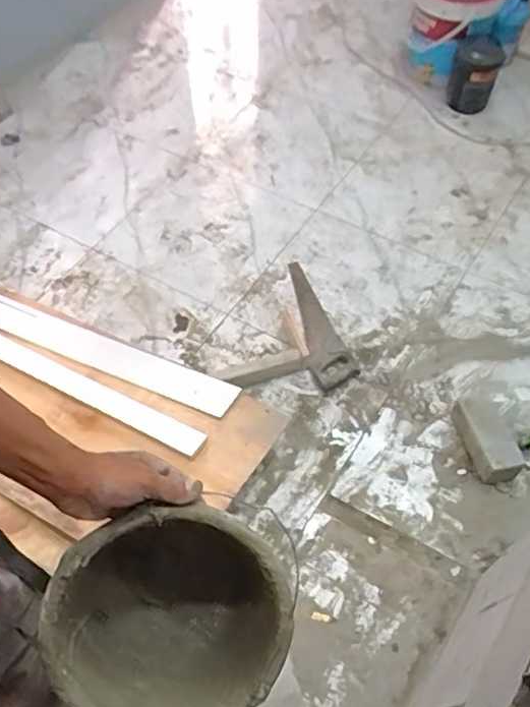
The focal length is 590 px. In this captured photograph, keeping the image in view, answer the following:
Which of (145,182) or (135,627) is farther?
(145,182)

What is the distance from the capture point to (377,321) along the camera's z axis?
1622mm

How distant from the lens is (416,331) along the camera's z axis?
161.1 cm

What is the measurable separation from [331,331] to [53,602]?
119.1 cm

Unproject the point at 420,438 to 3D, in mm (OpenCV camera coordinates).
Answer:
(373, 208, 1421)

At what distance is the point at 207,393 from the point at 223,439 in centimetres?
15.6

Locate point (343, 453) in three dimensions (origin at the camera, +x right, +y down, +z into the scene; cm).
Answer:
(18.7, 24.0, 140.3)

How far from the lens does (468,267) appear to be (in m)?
1.740

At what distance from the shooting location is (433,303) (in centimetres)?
167.6

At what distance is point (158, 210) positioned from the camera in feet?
6.190

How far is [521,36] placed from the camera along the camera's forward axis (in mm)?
2236

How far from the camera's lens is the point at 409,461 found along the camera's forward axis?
4.570 ft

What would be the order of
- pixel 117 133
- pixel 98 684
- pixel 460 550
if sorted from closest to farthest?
pixel 98 684 < pixel 460 550 < pixel 117 133

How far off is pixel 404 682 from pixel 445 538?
31.9 centimetres

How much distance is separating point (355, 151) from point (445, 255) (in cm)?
51.3

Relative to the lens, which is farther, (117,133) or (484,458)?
(117,133)

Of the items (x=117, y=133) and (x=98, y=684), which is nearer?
(x=98, y=684)

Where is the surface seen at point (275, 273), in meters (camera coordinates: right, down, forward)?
(0.027, -0.221, 1.729)

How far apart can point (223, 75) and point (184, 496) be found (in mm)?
2068

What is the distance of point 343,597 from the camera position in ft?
3.947

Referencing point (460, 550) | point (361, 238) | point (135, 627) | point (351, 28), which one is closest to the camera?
point (135, 627)

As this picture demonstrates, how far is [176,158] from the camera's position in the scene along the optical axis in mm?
1973

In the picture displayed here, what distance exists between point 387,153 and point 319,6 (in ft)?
2.555
